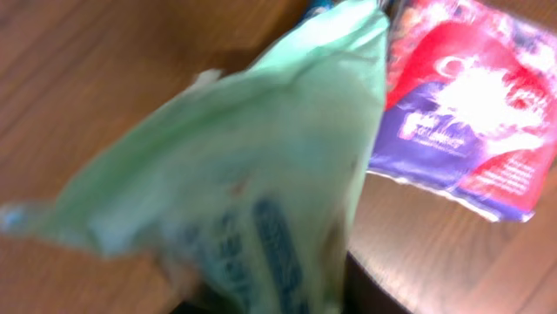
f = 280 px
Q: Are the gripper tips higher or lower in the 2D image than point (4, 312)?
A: Higher.
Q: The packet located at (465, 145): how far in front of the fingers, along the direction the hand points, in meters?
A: Approx. 0.095m.
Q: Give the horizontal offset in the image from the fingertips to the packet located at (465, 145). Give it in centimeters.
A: Right by 12.1cm.
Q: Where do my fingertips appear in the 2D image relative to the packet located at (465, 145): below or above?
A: Below.
